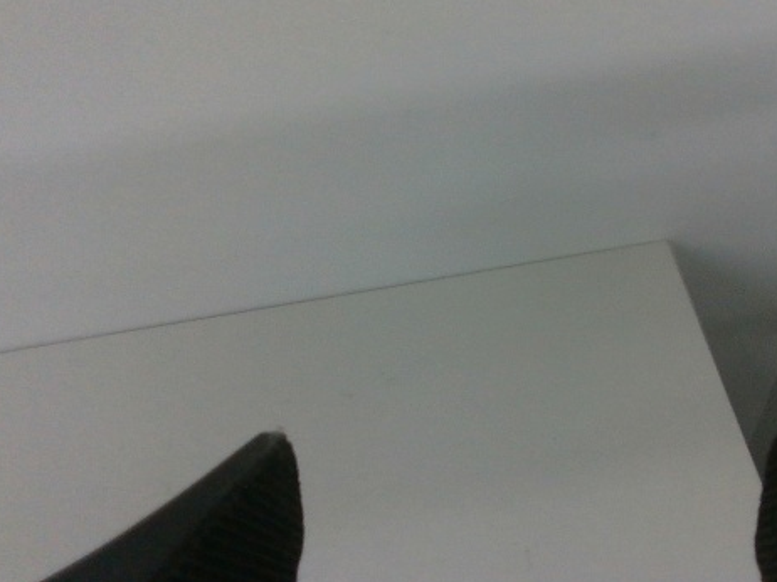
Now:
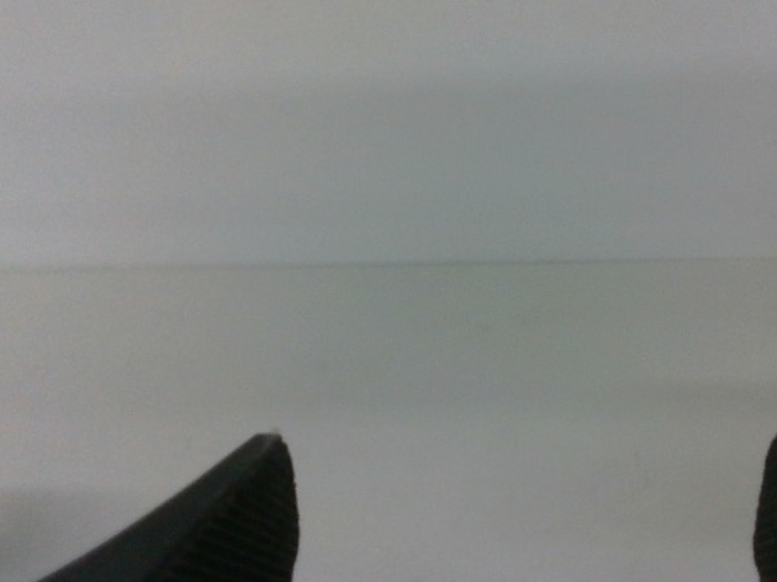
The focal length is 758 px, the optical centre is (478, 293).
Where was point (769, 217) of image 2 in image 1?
[647, 210]
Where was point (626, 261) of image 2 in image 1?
[501, 271]
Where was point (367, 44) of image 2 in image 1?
[135, 111]
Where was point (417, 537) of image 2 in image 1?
out of view
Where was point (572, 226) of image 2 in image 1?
[435, 249]
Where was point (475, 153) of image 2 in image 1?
[306, 201]
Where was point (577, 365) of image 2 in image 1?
[462, 436]
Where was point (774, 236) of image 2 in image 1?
[654, 224]
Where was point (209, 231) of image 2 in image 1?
[8, 317]
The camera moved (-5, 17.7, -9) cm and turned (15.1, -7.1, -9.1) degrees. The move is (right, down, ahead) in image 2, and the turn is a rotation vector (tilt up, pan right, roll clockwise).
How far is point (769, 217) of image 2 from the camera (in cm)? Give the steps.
Match in image 1: (647, 210)
Lens distortion: small
Corrected for the turn = (647, 210) rotated by (-15.1, 7.1, 9.1) degrees = (747, 448)
Parallax in y = 448 − 217 = 231 px
Pixels from centre = 448 − 293 = 155 px
Depth = (focal length × move down − pixels from centre × move ahead) / parallax = (758 × 17.7 − 155 × (-9)) / 231 = (13416.6 − (-1395)) / 231 = 14811.6 / 231 = 64.1 cm
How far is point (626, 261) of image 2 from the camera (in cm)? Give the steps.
Match in image 1: (501, 271)
Lens distortion: small
Corrected for the turn = (501, 271) rotated by (-15.1, 7.1, 9.1) degrees = (585, 486)
Parallax in y = 486 − 261 = 225 px
Pixels from centre = 486 − 293 = 193 px
Depth = (focal length × move down − pixels from centre × move ahead) / parallax = (758 × 17.7 − 193 × (-9)) / 225 = (13416.6 − (-1737)) / 225 = 15153.6 / 225 = 67.3 cm
